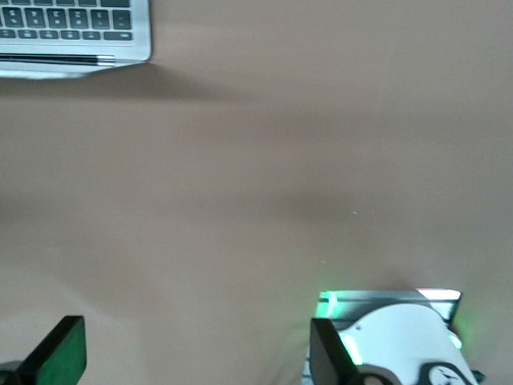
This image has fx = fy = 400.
In the gripper's camera frame, the direction toward the laptop is up.
Along where the gripper points, the separation between its tips and the laptop is 0.202 m.
From the hand's current position, the laptop is to the left.
